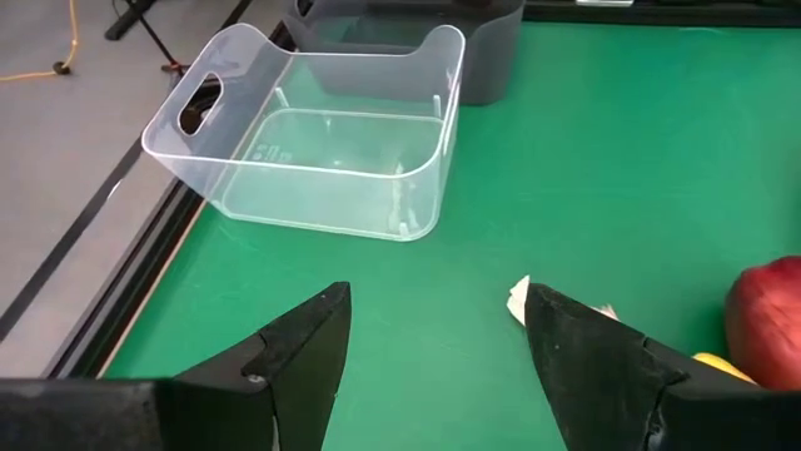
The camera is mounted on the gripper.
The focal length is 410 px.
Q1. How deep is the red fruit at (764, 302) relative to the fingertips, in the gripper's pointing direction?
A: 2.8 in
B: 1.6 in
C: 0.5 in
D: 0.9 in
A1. A

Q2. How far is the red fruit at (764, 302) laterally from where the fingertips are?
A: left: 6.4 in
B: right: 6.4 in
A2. B

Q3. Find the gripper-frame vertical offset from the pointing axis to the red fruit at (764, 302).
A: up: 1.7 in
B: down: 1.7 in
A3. B

